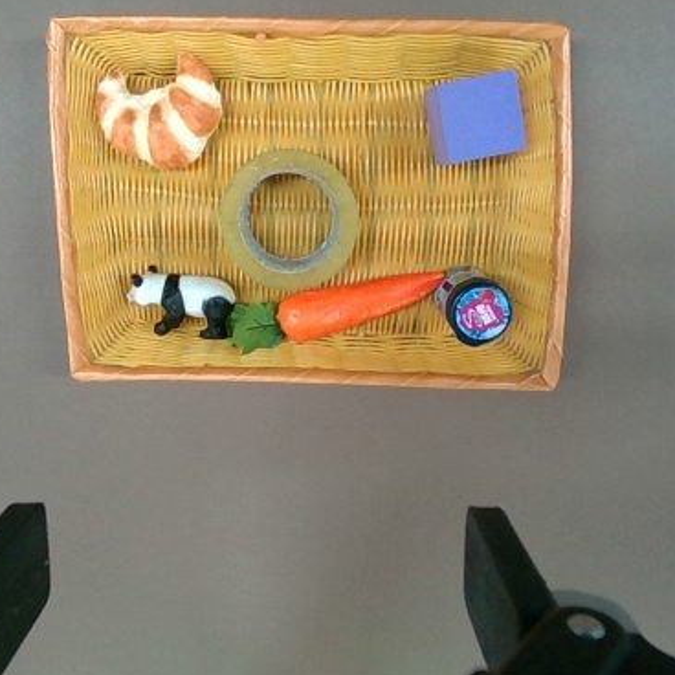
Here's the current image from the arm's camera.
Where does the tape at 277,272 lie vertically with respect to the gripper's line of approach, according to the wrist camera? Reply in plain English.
3.2 centimeters up in the wrist view.
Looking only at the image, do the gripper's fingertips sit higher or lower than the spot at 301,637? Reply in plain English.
The gripper's fingertips are higher in the image.
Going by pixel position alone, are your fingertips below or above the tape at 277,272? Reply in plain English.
In the photo, the fingertips are below the tape at 277,272.
